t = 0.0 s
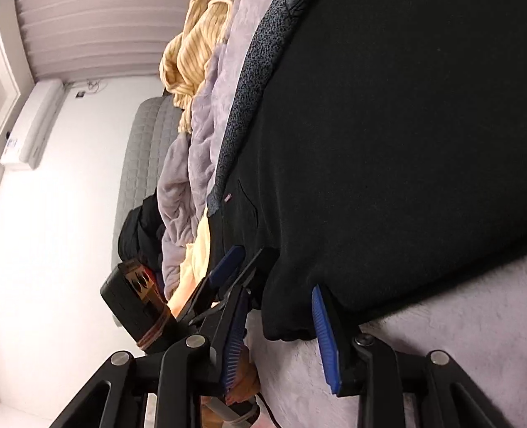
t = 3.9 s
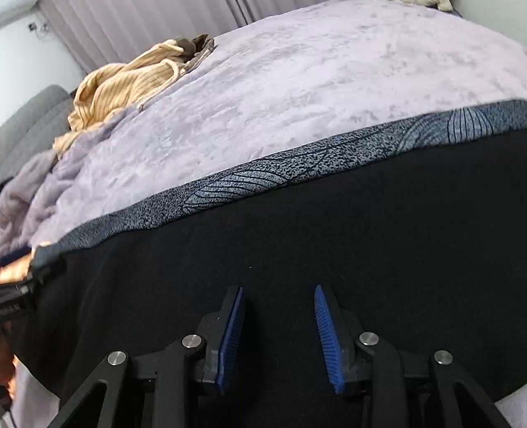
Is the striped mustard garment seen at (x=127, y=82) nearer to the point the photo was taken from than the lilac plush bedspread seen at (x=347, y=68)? No.
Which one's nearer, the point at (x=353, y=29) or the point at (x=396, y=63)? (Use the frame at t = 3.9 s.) The point at (x=396, y=63).
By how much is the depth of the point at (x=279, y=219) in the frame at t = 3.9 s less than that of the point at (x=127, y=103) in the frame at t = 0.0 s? 1714 mm.
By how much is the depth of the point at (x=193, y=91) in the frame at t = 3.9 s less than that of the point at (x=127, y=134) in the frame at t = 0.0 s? 1301 mm.
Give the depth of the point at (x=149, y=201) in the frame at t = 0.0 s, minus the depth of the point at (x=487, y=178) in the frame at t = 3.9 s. 971 mm.
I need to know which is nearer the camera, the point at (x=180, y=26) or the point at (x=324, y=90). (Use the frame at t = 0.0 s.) The point at (x=324, y=90).
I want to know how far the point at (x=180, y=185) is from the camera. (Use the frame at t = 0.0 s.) 797 mm.
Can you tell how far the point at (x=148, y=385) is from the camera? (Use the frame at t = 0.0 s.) 63 mm.
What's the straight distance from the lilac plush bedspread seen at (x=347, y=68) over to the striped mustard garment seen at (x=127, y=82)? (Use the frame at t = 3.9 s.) 784 mm.
